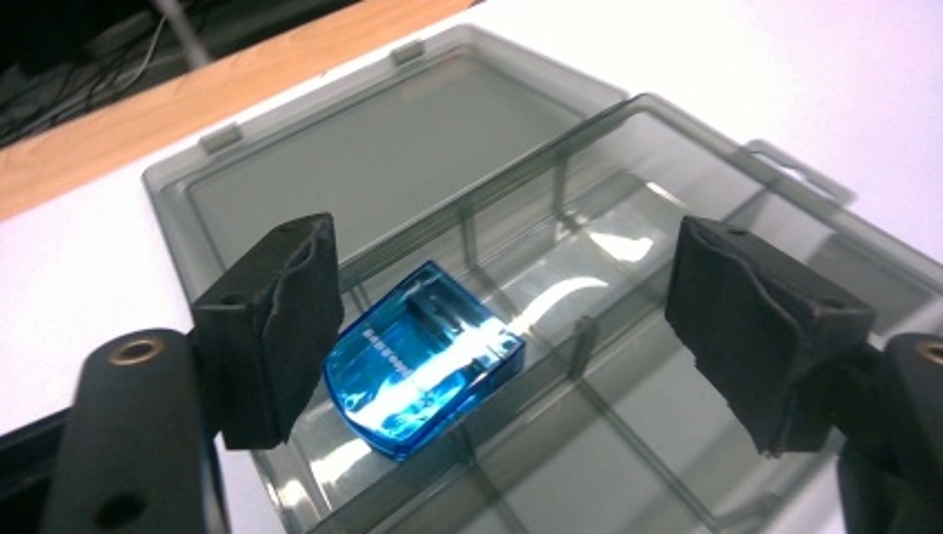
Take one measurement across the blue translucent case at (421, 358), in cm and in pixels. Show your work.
Physical span: about 6.1 cm
Opposite edges: (346, 424), (484, 305)
Span in pixels = sqrt((484 - 346)^2 + (424 - 305)^2) = 182 px
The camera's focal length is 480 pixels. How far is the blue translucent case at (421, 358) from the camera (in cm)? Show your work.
Depth = focal length * physical span / span in pixels = 480 * 6.1 / 182 = 16.1 cm
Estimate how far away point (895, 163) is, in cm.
22.8
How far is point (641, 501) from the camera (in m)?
0.153
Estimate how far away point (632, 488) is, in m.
0.156
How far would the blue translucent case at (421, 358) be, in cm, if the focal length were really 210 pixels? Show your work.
Depth = focal length * physical span / span in pixels = 210 * 6.1 / 182 = 7.0 cm
